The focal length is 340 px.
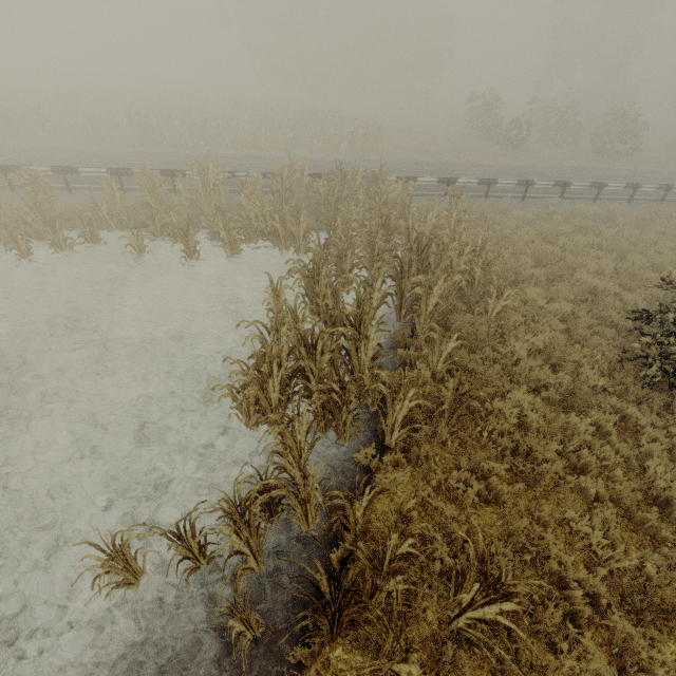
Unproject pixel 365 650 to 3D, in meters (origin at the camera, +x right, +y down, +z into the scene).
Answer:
(0.30, 3.31, 3.58)

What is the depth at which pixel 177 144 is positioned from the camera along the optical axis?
20953mm

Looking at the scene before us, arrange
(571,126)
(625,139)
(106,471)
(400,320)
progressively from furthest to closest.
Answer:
(571,126)
(625,139)
(400,320)
(106,471)

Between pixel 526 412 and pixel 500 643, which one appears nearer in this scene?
pixel 500 643

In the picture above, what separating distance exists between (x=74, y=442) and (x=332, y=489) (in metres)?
4.67

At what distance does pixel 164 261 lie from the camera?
449 inches

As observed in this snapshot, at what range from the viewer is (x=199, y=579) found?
4.26 metres

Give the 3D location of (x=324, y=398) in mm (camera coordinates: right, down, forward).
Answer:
(-200, 918, 5109)

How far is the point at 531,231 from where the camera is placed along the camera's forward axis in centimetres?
1284

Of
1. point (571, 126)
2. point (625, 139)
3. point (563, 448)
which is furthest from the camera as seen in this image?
point (571, 126)

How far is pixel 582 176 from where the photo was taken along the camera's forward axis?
20484mm

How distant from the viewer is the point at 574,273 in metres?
10.6

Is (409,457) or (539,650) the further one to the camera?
(409,457)

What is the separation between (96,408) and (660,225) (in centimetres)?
2077

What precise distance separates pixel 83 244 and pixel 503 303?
1238cm

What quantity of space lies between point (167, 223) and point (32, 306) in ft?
14.5

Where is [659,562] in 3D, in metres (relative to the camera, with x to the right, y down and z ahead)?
(4.20, 2.93, 4.41)

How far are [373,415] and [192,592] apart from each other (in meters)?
3.62

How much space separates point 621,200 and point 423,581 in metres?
21.9

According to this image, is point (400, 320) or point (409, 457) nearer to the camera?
point (409, 457)

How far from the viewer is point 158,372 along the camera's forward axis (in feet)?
24.1
